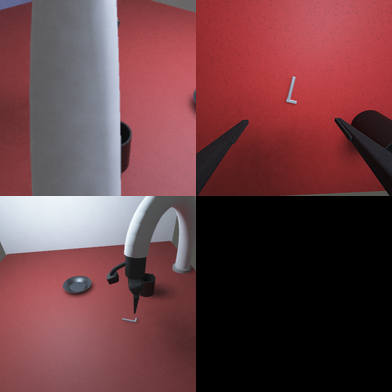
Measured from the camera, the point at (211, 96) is 8 inches away.
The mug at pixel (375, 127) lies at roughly 7 inches from the camera.
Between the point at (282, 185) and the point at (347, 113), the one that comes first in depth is the point at (347, 113).
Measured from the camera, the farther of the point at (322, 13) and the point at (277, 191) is the point at (277, 191).
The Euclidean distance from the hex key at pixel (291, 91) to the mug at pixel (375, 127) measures 7 inches.
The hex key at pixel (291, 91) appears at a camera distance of 7 inches.
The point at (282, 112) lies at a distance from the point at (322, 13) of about 8 inches.
